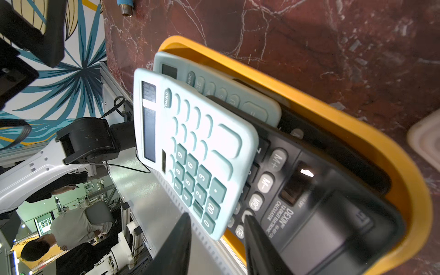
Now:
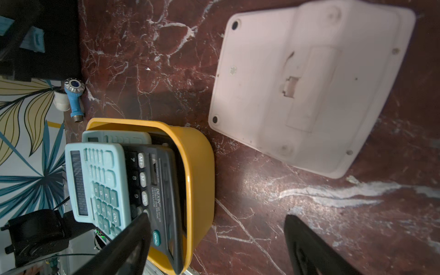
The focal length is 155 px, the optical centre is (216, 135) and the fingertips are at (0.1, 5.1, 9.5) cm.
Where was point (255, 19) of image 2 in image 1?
out of view
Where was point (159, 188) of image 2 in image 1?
[297, 213]
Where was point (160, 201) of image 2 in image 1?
[289, 226]
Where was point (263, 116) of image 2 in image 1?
out of view
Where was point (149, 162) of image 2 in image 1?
[293, 171]
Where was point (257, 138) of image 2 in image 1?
out of view
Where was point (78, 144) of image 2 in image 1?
[153, 74]
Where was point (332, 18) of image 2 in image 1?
out of view
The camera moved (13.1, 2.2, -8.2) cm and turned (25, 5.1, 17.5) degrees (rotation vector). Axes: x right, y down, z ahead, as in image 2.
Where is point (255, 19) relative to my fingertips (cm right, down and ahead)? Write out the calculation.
Same point in image 1: out of view, so can't triangulate
Estimated depth ≈ 14.2 cm
Right of the camera ≈ 3.6 cm
Down from the camera ≈ -10.0 cm
Offset = (right, down, depth) − fingertips = (3.6, -10.0, 14.2) − (0.1, 5.1, 9.5) = (3.5, -15.1, 4.7) cm
Between the fingers? no
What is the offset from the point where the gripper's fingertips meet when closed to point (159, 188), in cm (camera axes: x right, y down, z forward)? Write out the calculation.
Same point in image 1: (297, 213)
Lens distortion: small
Corrected for the turn = (297, 213) rotated by (-25, -5.1, -17.5) degrees = (342, 278)
Shift in x = 342 − 159 = 183 px
Pixels from centre = 342 − 216 = 126 px
Depth = (focal length × move right − pixels from centre × move ahead) / shift = (155 × 13.1 − 126 × (-8.2)) / 183 = (2030.5 − (-1033.2)) / 183 = 3063.7 / 183 = 16.7 cm
Right of the camera ≈ -6.1 cm
Down from the camera ≈ 5.3 cm
Offset = (right, down, depth) − fingertips = (-6.1, 5.3, 16.7) − (0.1, 5.1, 9.5) = (-6.2, 0.2, 7.2) cm
Between the fingers? no
